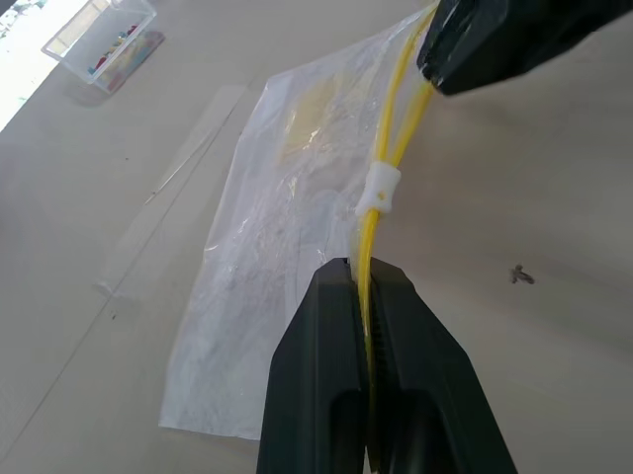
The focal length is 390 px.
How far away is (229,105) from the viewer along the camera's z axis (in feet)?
0.925

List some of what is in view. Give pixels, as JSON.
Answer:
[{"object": "clear plastic bag", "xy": [278, 258]}]

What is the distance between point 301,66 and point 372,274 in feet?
0.724

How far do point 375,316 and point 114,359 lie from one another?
7.85 inches

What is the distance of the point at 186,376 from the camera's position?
0.188 metres

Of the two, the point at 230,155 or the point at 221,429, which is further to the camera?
the point at 230,155

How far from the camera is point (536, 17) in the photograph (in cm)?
8.5

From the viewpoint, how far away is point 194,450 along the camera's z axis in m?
0.169

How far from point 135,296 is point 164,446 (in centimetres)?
9.1

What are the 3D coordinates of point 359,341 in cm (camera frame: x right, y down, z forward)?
(0.7, 1.7, 6.7)

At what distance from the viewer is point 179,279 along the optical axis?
8.74 inches

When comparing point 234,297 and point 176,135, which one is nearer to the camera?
point 234,297

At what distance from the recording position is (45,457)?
21.0 centimetres

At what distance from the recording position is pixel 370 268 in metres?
0.081

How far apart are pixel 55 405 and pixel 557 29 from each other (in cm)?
28.8

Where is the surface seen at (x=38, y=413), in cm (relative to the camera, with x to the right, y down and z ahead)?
(-16.5, 10.3, 22.8)

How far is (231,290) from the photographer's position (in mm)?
197

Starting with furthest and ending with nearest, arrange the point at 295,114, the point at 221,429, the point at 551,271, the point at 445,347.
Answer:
the point at 295,114 > the point at 221,429 > the point at 551,271 > the point at 445,347
